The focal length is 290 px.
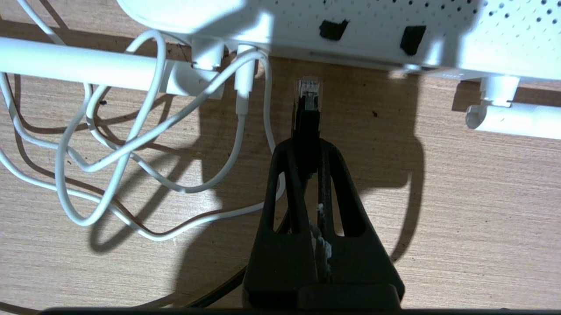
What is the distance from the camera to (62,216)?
0.151m

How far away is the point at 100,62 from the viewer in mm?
123

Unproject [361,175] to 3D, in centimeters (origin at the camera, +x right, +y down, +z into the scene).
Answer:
(4.1, 0.8, 14.9)

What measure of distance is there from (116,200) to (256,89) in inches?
3.75

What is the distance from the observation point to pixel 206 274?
0.518ft

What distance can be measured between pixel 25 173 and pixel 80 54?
7.6cm

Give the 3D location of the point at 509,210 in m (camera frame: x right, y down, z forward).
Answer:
(0.123, 0.027, 0.153)

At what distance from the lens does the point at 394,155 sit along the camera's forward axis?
14.7 cm

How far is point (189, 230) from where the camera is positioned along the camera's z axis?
153mm

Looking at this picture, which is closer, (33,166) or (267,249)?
(267,249)

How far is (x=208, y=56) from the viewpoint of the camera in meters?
0.125

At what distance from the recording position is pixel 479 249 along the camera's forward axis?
15.7 centimetres

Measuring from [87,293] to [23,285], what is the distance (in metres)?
0.036

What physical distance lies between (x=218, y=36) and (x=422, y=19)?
3.20 inches

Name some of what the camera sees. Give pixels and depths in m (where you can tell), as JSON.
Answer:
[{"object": "dark port", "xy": [333, 29], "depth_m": 0.111}, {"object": "clear-tipped connector", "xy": [309, 89]}]

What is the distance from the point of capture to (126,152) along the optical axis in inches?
4.46
